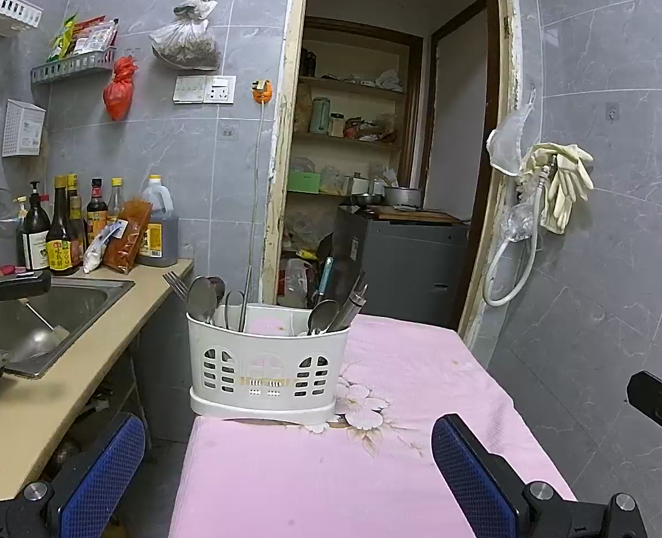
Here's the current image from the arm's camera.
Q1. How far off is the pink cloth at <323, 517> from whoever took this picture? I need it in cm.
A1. 27 centimetres.

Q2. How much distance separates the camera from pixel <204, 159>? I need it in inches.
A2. 35 inches.

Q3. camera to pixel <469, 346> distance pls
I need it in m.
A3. 1.17 metres.

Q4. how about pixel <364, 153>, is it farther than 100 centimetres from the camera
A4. Yes.

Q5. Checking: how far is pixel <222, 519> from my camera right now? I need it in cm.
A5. 24 centimetres.

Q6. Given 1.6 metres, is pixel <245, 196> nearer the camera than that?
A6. Yes.

